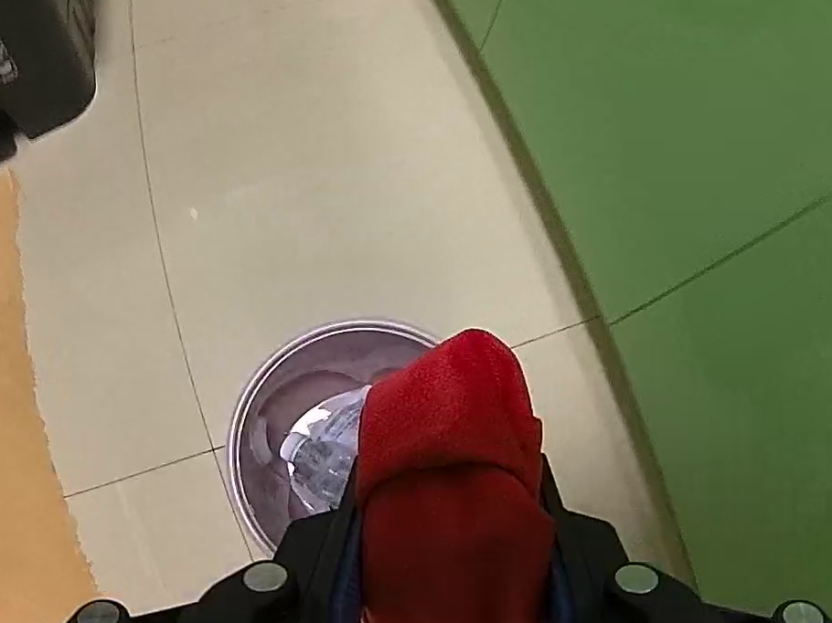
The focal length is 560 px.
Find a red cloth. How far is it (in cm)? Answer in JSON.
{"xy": [457, 528], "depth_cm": 8.1}
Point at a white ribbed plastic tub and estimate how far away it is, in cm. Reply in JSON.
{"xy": [346, 355], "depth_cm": 47.1}
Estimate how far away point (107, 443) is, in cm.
54.8
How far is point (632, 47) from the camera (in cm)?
41.8
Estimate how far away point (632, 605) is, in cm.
6.5
